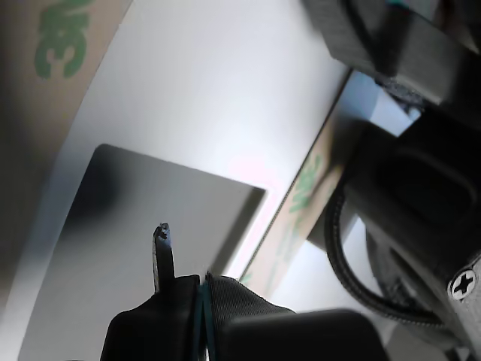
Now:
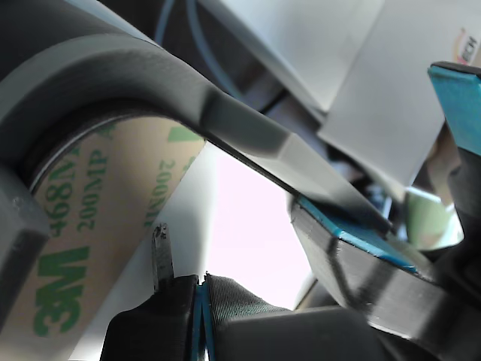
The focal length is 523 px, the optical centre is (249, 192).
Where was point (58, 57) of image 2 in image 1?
out of view
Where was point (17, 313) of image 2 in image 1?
[18, 44]
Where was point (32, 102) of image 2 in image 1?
out of view
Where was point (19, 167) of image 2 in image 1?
out of view
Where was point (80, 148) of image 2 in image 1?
out of view
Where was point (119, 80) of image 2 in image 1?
out of view
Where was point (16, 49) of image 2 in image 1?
out of view
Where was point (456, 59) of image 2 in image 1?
out of view
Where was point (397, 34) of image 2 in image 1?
out of view
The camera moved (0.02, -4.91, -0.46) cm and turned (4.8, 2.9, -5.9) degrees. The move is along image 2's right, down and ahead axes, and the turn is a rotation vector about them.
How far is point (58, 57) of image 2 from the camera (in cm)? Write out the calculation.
Match in image 1: out of view, so can't triangulate
Estimated depth ≈ 8.2 cm
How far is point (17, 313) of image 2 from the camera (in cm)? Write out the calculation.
Match in image 1: (18, 44)
Lens distortion: too large to triangulate
Estimated depth ≈ 8.9 cm
